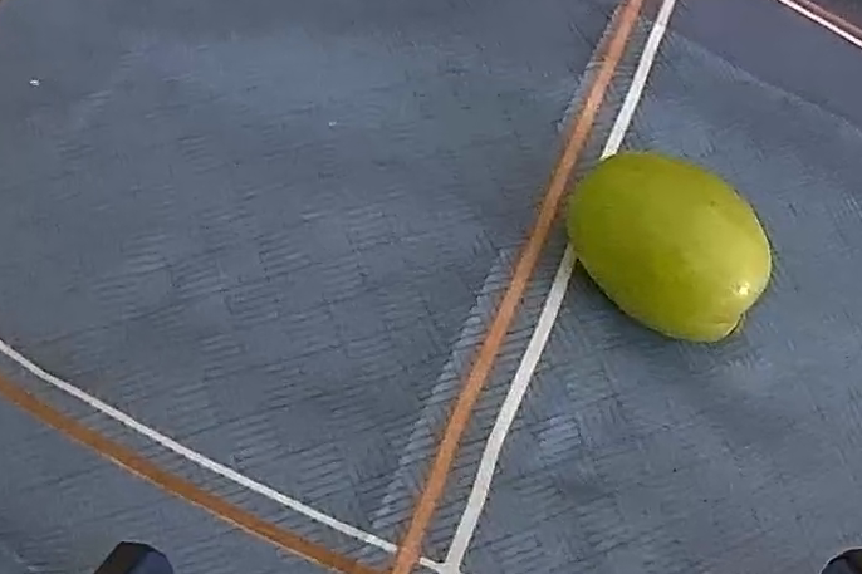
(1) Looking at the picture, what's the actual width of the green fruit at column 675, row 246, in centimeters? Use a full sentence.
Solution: The real-world width of the green fruit at column 675, row 246 is close to 4.8 cm.
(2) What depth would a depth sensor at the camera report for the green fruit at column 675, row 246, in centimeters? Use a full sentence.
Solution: The camera's distance to the green fruit at column 675, row 246 comes out to 16.4 cm.
